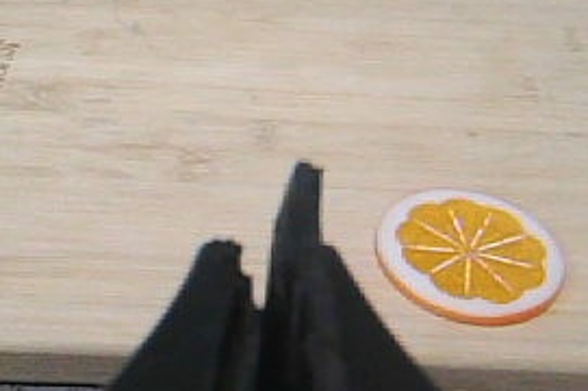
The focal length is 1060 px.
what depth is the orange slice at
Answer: Estimated at 33.2 cm.
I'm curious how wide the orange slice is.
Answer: Roughly 5.7 cm.
